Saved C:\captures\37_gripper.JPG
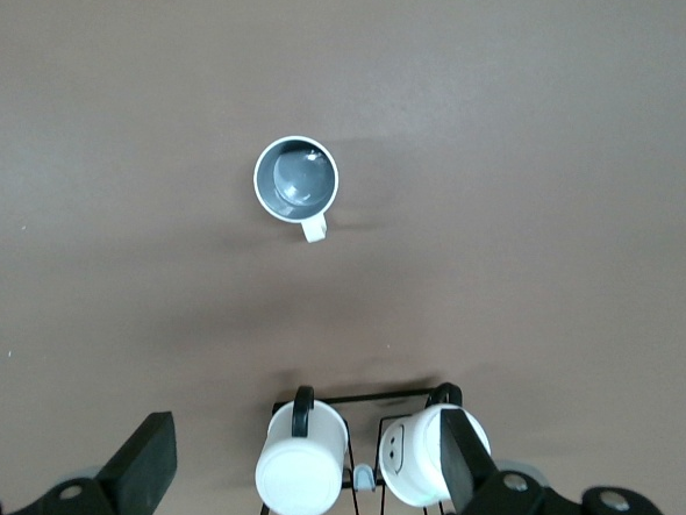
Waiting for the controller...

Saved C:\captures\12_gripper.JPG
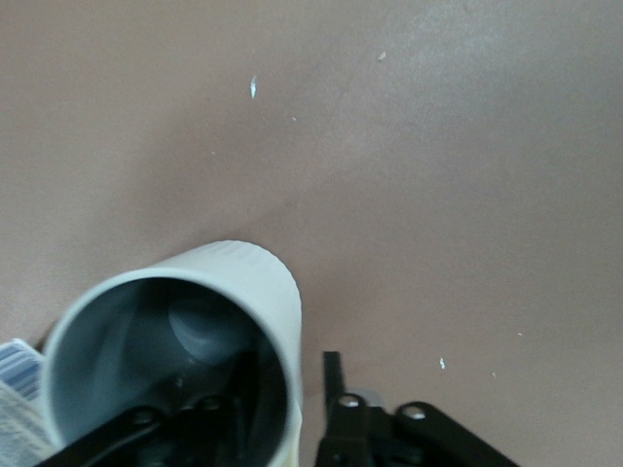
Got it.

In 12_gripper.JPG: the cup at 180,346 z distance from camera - 0.203 m
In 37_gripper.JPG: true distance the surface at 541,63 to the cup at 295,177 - 0.300 m
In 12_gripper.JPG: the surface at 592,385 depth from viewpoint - 0.215 m
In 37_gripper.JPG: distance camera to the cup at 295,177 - 0.521 m
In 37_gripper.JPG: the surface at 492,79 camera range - 0.497 m
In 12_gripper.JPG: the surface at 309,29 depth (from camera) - 0.196 m
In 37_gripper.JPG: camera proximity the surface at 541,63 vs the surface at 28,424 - The surface at 541,63
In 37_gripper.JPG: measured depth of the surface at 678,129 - 0.505 m
